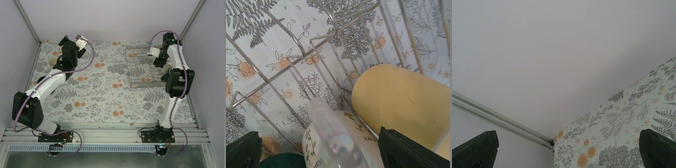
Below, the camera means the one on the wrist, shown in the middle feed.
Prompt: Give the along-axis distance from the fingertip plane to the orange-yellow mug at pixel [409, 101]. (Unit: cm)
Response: Projected onto the approach axis, the distance from the fingertips to the orange-yellow mug at pixel [409, 101] comes to 3.3cm.

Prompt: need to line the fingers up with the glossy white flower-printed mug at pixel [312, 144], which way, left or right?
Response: Relative to my fingers, the glossy white flower-printed mug at pixel [312, 144] is on my left.

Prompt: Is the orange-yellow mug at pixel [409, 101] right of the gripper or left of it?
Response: Compared with the jaws, the orange-yellow mug at pixel [409, 101] is off to the right.

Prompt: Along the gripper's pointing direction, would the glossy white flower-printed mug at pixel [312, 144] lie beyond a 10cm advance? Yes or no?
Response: No.

